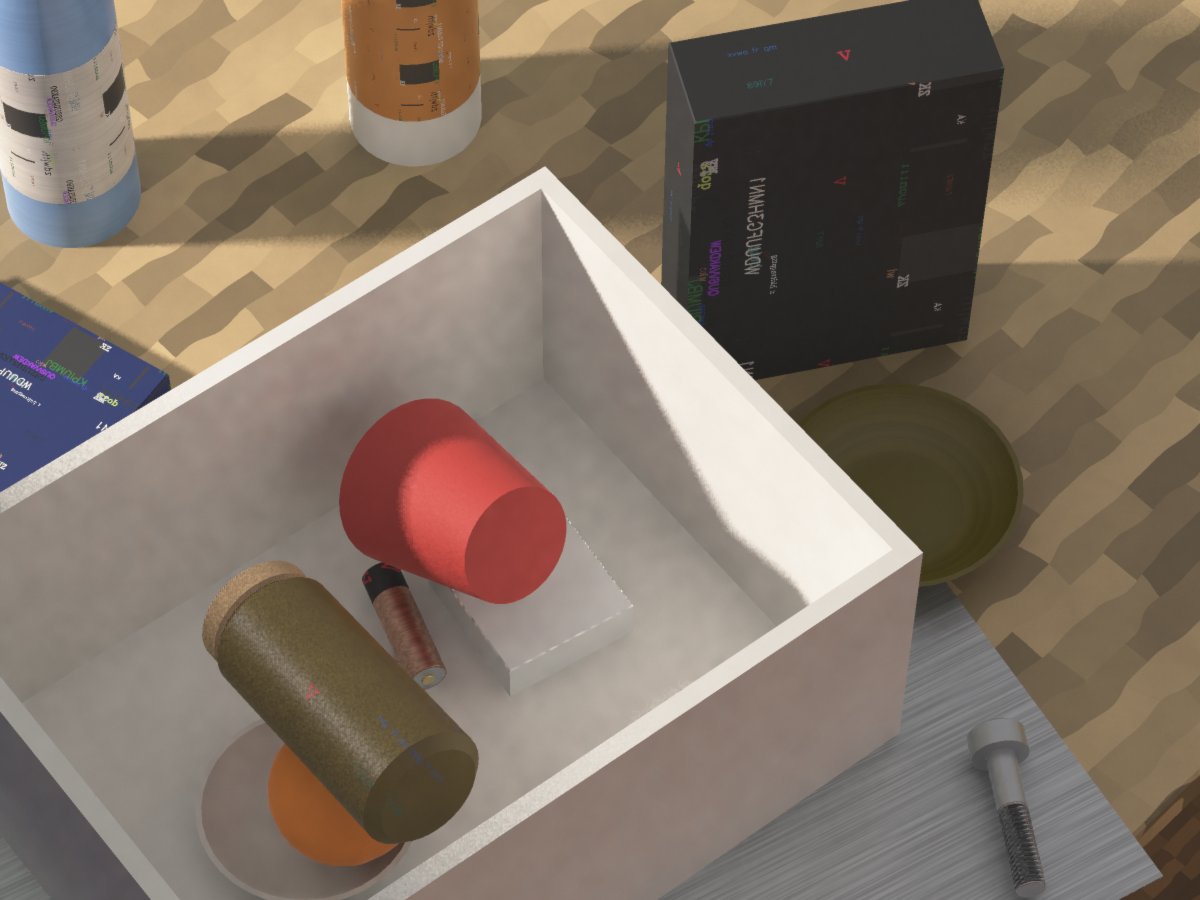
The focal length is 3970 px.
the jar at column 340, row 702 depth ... 6 feet
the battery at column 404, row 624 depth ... 7 feet
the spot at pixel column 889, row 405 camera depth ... 7 feet
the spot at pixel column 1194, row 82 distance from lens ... 8 feet
